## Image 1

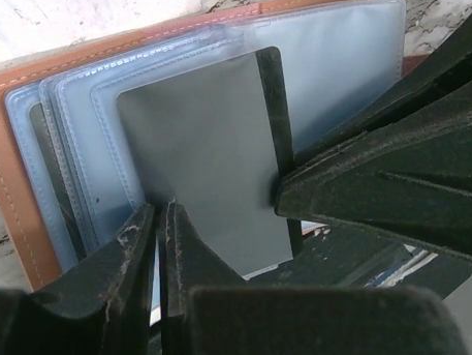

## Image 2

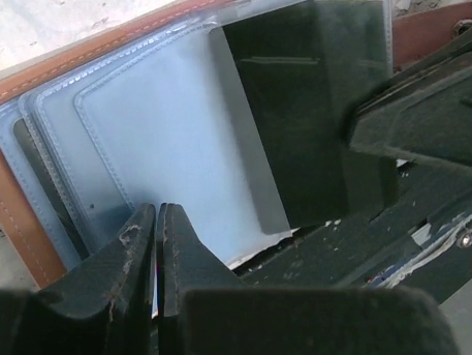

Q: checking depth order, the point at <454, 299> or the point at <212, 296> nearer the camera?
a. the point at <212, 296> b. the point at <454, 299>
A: a
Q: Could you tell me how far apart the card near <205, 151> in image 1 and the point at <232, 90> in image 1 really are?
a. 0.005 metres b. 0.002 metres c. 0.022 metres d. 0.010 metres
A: c
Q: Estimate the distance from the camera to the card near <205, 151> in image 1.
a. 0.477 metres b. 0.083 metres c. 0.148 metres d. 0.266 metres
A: c
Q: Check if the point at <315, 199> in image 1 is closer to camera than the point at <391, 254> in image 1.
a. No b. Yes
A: b
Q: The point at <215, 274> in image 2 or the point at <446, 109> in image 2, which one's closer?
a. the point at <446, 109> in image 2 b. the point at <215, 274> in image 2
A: b
